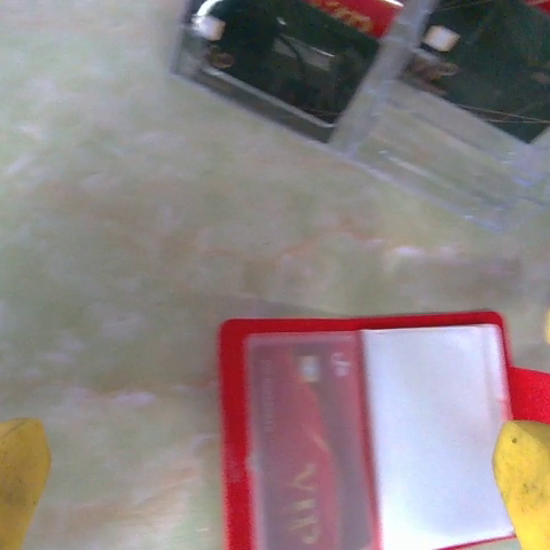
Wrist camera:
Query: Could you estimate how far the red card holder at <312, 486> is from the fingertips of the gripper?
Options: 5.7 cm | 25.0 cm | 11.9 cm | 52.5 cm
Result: 11.9 cm
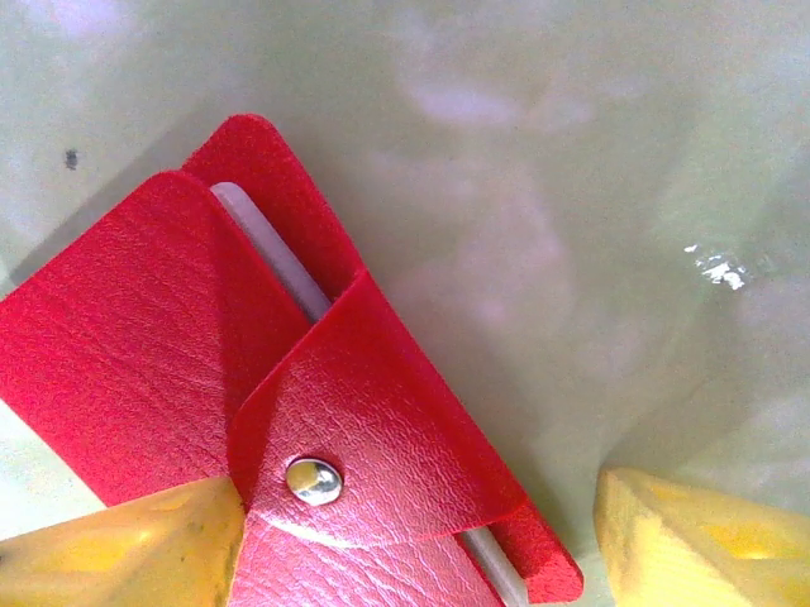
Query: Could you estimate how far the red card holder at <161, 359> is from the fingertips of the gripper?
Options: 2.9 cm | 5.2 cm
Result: 5.2 cm
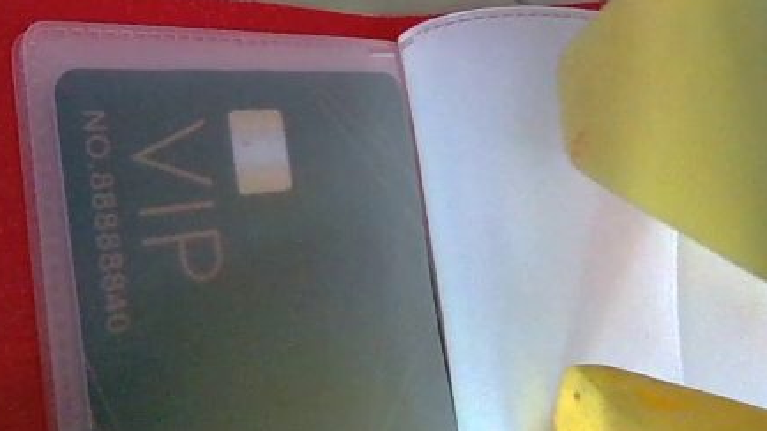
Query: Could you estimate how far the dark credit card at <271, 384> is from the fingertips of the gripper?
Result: 0.8 cm
